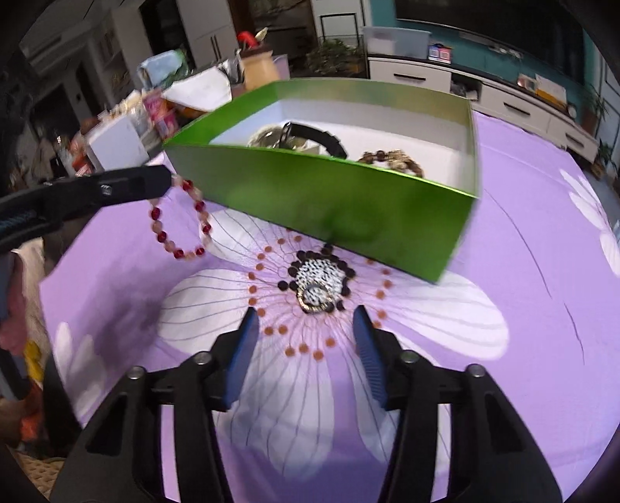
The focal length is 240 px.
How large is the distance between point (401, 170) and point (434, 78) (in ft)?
5.433

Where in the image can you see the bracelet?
[180, 223]

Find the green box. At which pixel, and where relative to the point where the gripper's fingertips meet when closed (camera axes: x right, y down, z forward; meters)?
(329, 201), offset (0.013, -0.067, 0.011)

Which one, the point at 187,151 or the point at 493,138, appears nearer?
the point at 187,151

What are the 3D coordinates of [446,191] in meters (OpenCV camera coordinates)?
(0.062, -0.027, 0.091)

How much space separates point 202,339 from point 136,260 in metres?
0.130

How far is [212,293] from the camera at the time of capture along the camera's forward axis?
0.165 metres

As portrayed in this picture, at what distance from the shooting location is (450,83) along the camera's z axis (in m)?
1.107

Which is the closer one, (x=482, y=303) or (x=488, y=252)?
(x=482, y=303)

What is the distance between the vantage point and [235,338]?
0.092 m

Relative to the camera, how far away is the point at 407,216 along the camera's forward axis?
0.115m

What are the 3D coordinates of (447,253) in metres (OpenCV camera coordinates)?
(0.079, 0.001, 0.117)

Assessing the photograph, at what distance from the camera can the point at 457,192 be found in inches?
3.46

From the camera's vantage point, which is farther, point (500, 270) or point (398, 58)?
point (398, 58)

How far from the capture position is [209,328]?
0.148 m

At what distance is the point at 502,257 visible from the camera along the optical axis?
0.142m

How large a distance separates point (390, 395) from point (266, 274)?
0.123 meters

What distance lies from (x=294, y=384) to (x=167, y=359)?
9.3 cm

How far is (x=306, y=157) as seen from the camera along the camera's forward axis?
12.2 cm
